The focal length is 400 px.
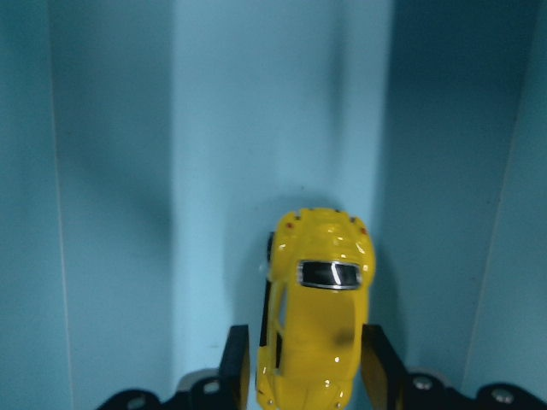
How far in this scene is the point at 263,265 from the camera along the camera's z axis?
0.202 m

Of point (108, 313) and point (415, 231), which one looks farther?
point (108, 313)

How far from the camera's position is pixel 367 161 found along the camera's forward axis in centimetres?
18.7

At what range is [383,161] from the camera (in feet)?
0.610

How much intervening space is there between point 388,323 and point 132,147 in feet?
0.514

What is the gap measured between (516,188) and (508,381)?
0.302 feet

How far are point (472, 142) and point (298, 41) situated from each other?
0.092 meters

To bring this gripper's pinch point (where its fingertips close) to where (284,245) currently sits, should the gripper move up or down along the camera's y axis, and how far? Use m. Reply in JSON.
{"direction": "up", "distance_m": 0.042}

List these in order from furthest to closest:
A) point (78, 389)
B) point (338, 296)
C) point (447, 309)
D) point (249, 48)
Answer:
point (78, 389) > point (447, 309) > point (249, 48) > point (338, 296)

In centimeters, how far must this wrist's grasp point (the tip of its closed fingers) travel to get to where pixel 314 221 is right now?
5.2

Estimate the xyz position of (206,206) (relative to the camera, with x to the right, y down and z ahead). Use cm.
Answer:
(-3.6, 0.2, 19.7)

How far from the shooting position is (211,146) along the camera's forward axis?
19.0 centimetres

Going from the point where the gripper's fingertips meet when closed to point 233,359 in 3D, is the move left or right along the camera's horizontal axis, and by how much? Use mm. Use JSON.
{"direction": "left", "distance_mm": 25}

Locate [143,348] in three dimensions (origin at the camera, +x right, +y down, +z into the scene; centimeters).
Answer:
(-7.5, 8.1, 21.7)

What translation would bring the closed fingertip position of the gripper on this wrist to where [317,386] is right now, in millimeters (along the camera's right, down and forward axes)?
(6, 21, 15)

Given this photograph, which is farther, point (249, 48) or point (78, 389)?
point (78, 389)

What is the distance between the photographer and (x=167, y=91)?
0.185 m

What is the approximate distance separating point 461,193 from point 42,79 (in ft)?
0.664

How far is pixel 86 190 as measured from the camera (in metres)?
0.198

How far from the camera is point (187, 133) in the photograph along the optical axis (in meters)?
0.189

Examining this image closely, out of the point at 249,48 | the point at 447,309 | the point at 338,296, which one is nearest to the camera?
the point at 338,296

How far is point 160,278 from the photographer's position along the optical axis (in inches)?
8.15

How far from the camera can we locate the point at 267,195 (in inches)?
7.62

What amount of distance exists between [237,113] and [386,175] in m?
0.076

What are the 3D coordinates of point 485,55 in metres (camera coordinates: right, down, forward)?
(0.090, -0.065, 0.172)

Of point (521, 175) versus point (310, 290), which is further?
point (521, 175)

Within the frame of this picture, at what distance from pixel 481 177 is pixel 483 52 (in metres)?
0.056
